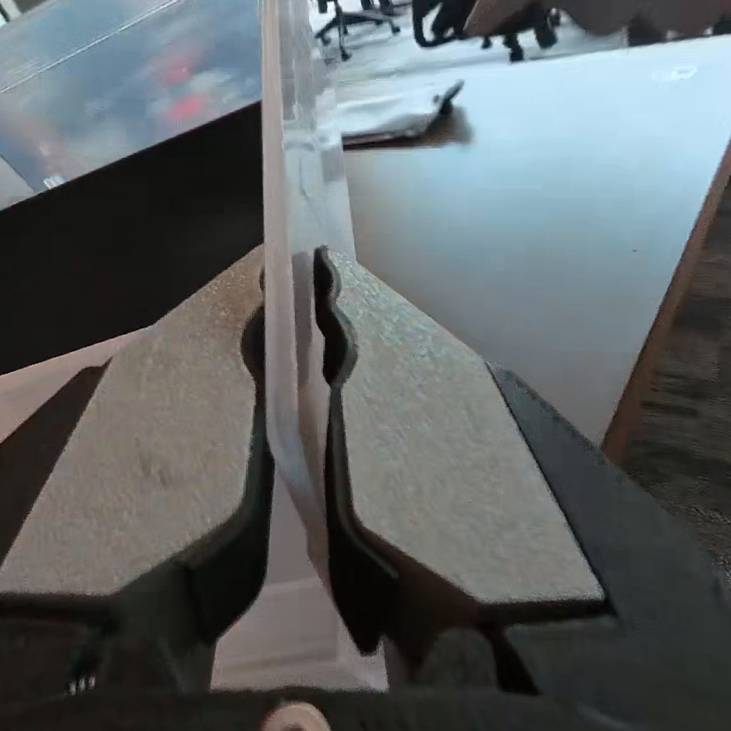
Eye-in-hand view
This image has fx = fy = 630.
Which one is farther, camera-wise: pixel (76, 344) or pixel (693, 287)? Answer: pixel (693, 287)
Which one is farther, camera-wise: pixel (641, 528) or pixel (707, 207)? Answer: pixel (707, 207)
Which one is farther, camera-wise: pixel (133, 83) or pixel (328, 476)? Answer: pixel (133, 83)
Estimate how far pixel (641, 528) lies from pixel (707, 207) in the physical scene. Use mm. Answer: 409 mm
